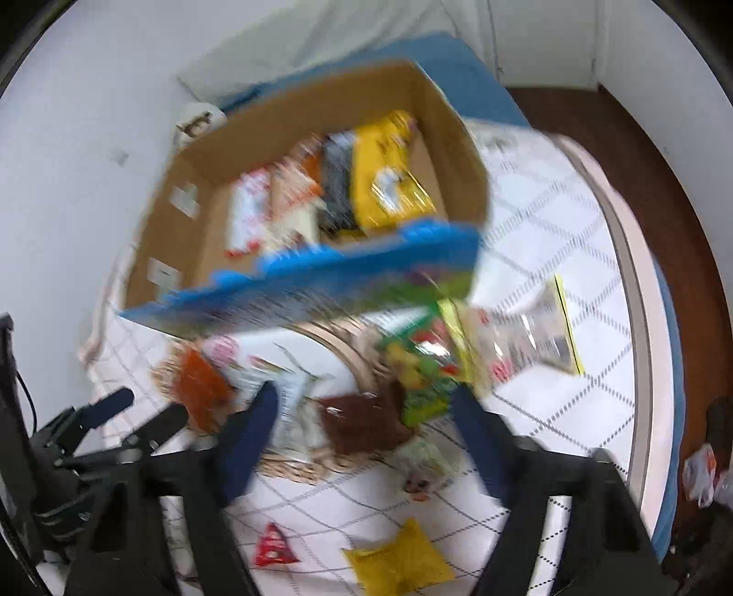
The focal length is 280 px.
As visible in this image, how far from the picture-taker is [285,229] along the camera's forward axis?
0.934 feet

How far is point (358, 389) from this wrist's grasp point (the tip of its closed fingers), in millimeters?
128

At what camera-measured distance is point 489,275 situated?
242mm

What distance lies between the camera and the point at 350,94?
0.261 metres

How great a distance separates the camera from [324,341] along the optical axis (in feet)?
0.881

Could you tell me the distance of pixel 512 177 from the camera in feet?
0.829

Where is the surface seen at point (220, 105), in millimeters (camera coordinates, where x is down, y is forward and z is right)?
(-1182, 1157, -837)

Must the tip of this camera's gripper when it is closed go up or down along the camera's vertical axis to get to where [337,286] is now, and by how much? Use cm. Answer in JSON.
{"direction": "up", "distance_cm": 5.3}

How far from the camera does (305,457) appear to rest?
0.848ft

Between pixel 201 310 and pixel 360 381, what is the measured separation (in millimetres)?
155

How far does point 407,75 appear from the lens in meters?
0.238

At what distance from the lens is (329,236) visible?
276 mm

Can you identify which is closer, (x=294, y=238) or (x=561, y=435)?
(x=561, y=435)

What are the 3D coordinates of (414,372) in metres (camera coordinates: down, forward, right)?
(0.054, 0.242, 0.042)

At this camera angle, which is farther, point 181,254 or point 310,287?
point 181,254

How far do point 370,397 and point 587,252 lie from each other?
252 mm

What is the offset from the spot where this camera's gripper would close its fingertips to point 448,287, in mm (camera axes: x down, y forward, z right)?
(-54, 86, 63)

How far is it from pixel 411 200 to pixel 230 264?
8.82 inches

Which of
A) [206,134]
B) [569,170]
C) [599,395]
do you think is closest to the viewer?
[599,395]

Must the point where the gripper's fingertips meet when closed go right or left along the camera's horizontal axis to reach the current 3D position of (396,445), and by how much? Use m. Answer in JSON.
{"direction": "right", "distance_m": 0.027}

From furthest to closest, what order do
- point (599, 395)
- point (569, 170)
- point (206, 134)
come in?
point (206, 134)
point (569, 170)
point (599, 395)

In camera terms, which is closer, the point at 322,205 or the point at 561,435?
the point at 561,435

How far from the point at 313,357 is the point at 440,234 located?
175mm

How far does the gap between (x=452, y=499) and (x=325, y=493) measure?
0.420 ft

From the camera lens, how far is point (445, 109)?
0.657ft

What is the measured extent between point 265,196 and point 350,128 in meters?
0.140

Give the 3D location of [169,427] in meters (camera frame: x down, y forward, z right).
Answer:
(0.066, 0.122, -0.111)
